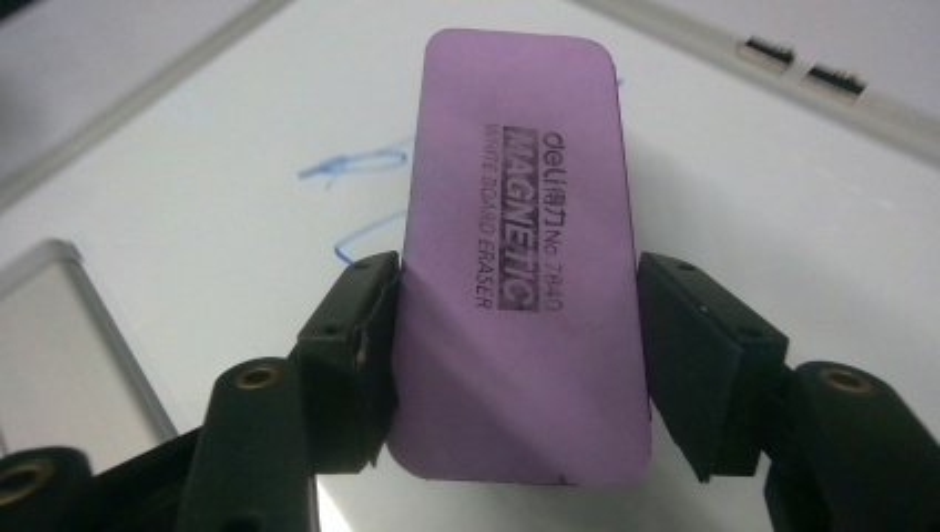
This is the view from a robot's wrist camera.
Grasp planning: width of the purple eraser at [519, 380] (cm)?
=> Measured across, the purple eraser at [519, 380] comes to 4.6cm.
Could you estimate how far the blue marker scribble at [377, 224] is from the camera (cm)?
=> The blue marker scribble at [377, 224] has a depth from the camera of 18.2cm.
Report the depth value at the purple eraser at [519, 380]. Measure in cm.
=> The camera's distance to the purple eraser at [519, 380] comes out to 8.8cm.
